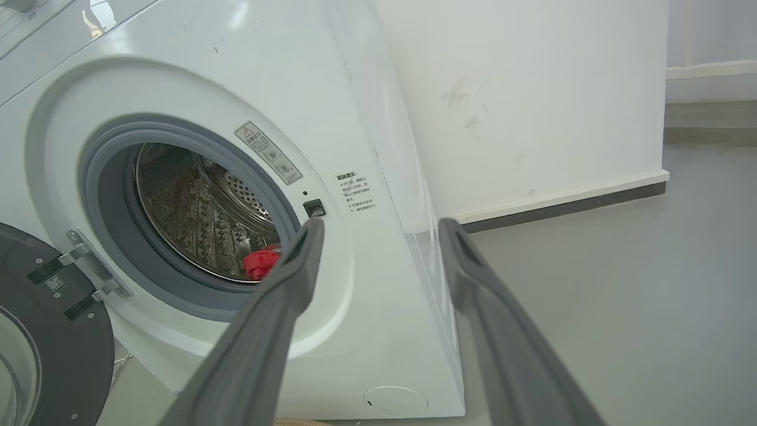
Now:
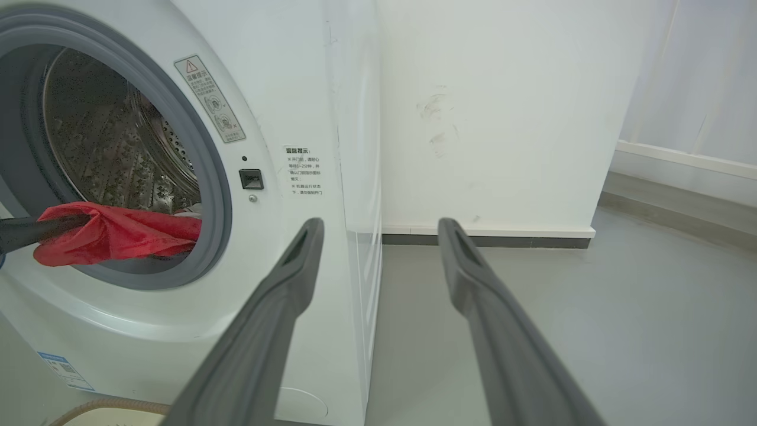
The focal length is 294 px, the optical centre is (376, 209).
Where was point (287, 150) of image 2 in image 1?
[338, 177]
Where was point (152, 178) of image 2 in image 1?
[229, 227]
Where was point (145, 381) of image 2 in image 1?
hidden
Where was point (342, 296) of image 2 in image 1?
[414, 293]
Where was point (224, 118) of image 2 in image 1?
[282, 165]
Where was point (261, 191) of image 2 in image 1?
[324, 217]
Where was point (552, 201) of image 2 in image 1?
[611, 153]
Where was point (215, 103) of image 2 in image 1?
[272, 154]
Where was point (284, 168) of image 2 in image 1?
[339, 193]
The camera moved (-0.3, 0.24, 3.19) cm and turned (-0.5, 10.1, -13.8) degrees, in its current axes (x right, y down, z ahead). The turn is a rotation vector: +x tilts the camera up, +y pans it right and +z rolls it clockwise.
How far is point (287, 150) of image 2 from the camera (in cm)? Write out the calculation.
In image 1: (338, 177)
Lens distortion: small
With the camera's turn undone = (338, 177) rotated by (0.5, -10.1, 13.8) degrees = (294, 158)
Disparity in y = 158 - 150 = 8 px, too small to triangulate
Depth by eye ~ 27.0 cm
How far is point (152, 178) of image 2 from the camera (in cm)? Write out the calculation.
In image 1: (229, 227)
Lens distortion: small
With the camera's turn undone = (229, 227) rotated by (0.5, -10.1, 13.8) degrees = (158, 180)
Disparity in x = 158 - 152 = 6 px, too small to triangulate
Depth by eye ~ 69.4 cm
